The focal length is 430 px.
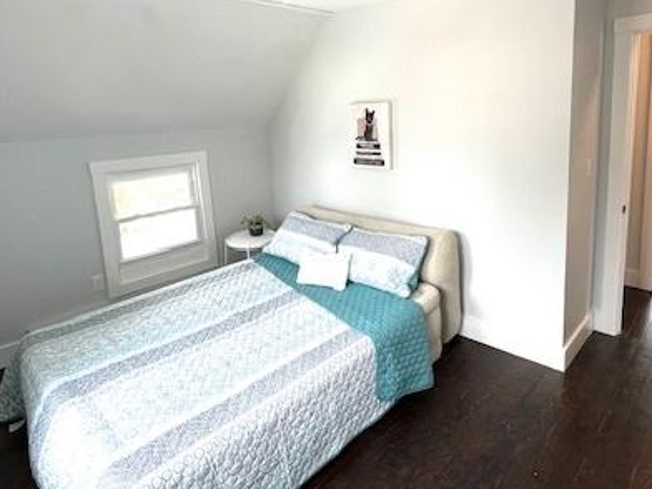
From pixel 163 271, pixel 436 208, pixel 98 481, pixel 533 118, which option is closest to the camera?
pixel 98 481

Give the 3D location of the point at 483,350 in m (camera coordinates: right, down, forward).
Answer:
(1.05, 0.67, 3.01)

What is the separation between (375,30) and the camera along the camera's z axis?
3.02 metres

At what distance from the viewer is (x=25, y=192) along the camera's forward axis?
10.00ft

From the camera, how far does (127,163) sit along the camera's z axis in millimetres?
3471

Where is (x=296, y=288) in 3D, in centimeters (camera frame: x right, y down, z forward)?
(-19, 26, 298)

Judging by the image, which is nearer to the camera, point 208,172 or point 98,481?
point 98,481

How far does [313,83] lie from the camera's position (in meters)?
3.64

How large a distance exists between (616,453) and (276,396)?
1.61 metres

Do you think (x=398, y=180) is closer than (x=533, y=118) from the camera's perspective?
No

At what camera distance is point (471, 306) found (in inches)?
121

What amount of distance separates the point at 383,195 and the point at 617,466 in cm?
206

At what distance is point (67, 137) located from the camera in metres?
3.13

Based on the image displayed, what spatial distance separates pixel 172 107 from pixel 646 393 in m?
3.68

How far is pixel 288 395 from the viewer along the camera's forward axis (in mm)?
1949

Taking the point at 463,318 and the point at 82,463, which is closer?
the point at 82,463

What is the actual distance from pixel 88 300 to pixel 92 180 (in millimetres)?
939

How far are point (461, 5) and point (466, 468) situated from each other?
8.28 feet

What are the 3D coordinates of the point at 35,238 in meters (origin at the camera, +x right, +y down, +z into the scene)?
(-2.06, -0.07, 3.15)

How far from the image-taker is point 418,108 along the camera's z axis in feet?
9.57

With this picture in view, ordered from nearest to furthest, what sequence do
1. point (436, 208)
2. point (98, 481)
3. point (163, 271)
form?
point (98, 481) → point (436, 208) → point (163, 271)

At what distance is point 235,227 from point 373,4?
2.41 meters

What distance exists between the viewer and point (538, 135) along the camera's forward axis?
2.42m
